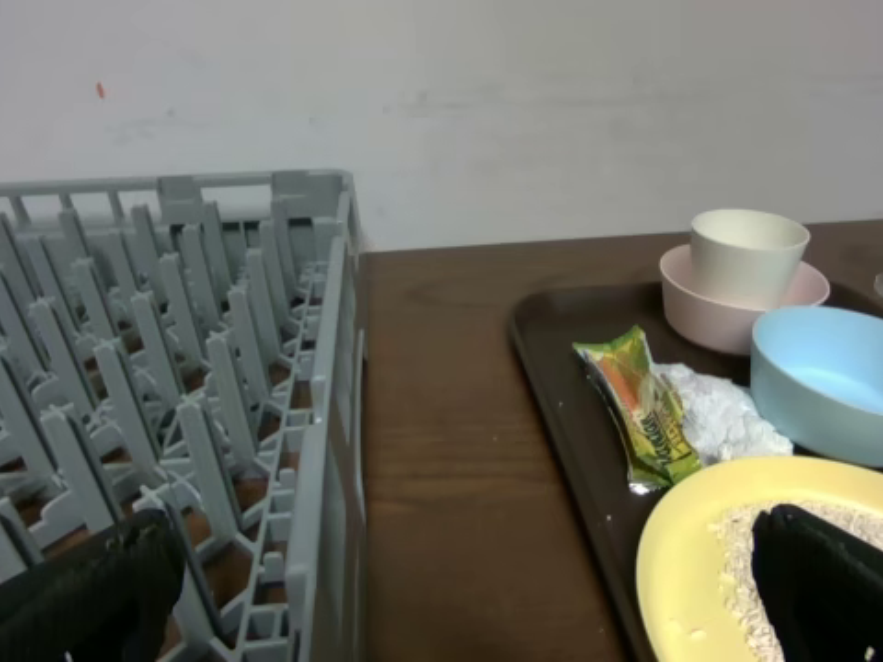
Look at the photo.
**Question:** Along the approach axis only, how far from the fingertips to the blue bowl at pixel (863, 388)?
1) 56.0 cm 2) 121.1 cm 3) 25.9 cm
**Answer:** 3

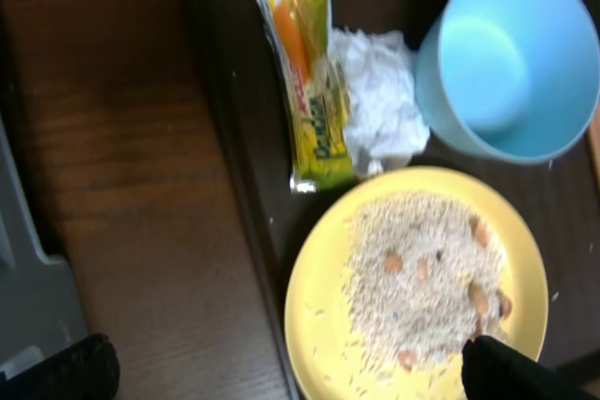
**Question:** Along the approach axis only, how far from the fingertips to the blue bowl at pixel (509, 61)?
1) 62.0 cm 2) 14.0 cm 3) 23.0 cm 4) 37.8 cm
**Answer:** 3

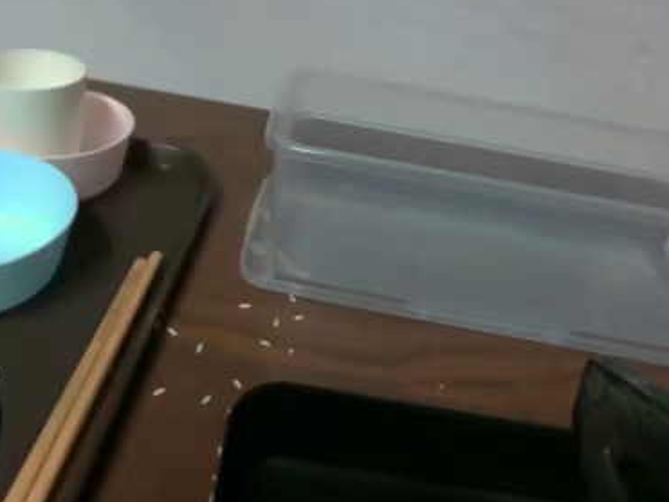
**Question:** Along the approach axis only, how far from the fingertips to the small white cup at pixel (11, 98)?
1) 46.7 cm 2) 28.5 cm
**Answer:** 2

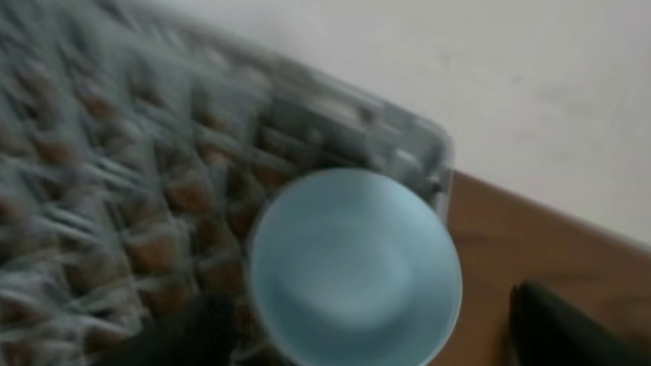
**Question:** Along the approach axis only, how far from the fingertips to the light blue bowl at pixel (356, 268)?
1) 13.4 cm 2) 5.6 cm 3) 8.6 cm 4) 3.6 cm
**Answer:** 1

